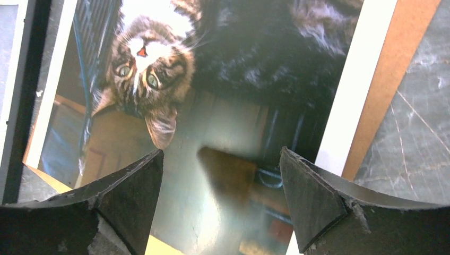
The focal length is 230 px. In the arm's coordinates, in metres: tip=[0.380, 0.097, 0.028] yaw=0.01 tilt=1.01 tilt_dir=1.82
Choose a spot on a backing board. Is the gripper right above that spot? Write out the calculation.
Backing board: at (392, 79)
Spot straight below the gripper: (231, 153)
Offset right in the image ~ 0.100 m
Offset up in the image ~ 0.044 m
Image right, in the arm's axes = (cos(yaw), sin(yaw)) = (cos(0.01), sin(0.01)) = (1.000, 0.010)
Image up, in the arm's axes = (-sin(yaw), cos(yaw)) = (-0.010, 1.000)
Move = offset right * image right + offset up * image up = 0.100 * (1.000, 0.010) + 0.044 * (-0.010, 1.000) = (0.100, 0.045) m
New position = tip + move = (0.380, 0.097) + (0.100, 0.045) = (0.480, 0.142) m
Length of the move = sqrt(0.100**2 + 0.045**2) = 0.110 m
Lined up (within 0.02 m)? 0.110 >= 0.02, so no
